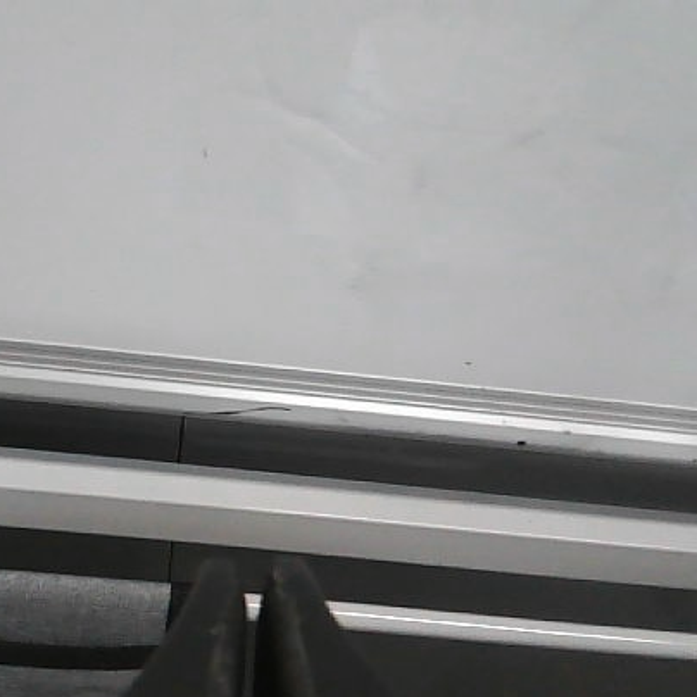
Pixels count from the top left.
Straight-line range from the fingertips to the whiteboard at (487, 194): 15cm.
